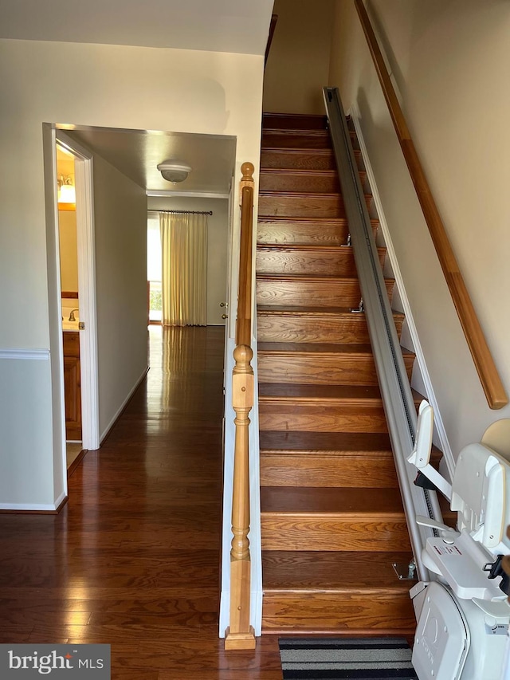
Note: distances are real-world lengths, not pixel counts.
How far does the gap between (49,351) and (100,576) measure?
1.13m

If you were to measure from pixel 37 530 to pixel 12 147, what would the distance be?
1947 millimetres

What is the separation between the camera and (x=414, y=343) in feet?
8.45

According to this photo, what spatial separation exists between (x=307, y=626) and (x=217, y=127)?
7.36ft

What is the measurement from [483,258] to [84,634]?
84.8 inches

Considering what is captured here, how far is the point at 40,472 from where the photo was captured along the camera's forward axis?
261 cm

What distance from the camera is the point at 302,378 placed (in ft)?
8.73

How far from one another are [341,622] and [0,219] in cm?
242

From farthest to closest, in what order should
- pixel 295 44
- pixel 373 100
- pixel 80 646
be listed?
pixel 295 44, pixel 373 100, pixel 80 646

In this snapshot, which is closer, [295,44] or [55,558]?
[55,558]

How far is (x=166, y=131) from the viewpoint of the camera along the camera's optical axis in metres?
2.32

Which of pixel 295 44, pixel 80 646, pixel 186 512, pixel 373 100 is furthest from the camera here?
pixel 295 44

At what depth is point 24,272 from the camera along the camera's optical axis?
243 cm

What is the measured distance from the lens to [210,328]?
902 centimetres

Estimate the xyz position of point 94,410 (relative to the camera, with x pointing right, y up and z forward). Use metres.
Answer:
(-1.15, -0.50, 3.39)

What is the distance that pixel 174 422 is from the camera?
4.10m

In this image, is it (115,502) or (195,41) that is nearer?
(195,41)

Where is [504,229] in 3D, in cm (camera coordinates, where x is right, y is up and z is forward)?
(94, 42, 179)

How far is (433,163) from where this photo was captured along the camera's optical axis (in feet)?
7.89

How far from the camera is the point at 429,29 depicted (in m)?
2.47

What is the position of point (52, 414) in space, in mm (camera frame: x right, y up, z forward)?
(-1101, -402, 2578)

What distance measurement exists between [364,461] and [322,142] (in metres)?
2.68

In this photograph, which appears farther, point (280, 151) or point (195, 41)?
point (280, 151)
